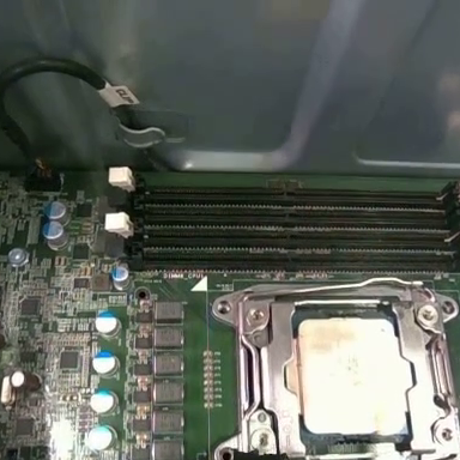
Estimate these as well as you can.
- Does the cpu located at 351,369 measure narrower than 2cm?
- no
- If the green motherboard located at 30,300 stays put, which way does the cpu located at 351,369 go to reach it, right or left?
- left
